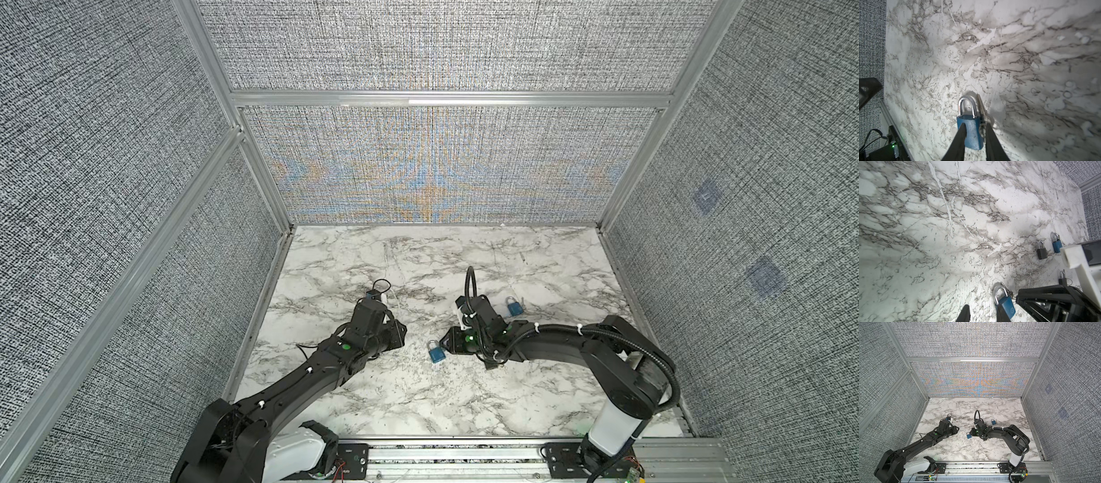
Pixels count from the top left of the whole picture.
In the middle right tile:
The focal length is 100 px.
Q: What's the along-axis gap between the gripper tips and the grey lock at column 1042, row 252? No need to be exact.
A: 19cm along the approach axis.
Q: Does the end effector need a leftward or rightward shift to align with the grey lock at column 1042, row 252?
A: Right, no doubt.
